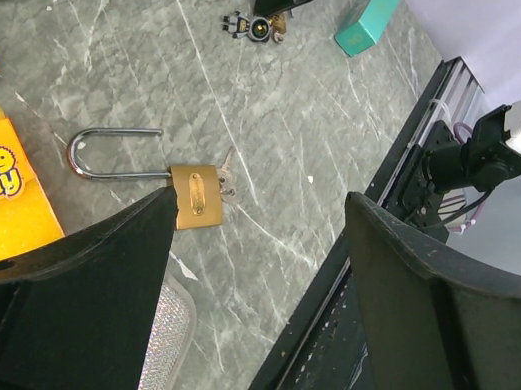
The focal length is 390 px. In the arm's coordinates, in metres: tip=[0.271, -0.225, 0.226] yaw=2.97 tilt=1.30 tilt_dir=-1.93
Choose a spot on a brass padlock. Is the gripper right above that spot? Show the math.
Brass padlock: pixel (195, 182)
Going straight down, the gripper lands at: (118, 250)
Offset right in the picture ≈ 0.054 m
Offset up in the picture ≈ 0.063 m
Picture right, in the arm's axes = (cos(yaw), sin(yaw)) = (cos(2.97), sin(2.97)) = (-0.985, 0.171)
Picture up, in the arm's axes = (-sin(yaw), cos(yaw)) = (-0.171, -0.985)
Move = offset right * picture right + offset up * picture up = 0.054 * (-0.985, 0.171) + 0.063 * (-0.171, -0.985) = (-0.064, -0.053) m
Goal = tip + move = (0.271, -0.225) + (-0.064, -0.053) = (0.207, -0.278) m
Length of the move = sqrt((-0.064)^2 + (-0.053)^2) = 0.083 m
Lined up (within 0.02 m)? 0.083 >= 0.02, so no
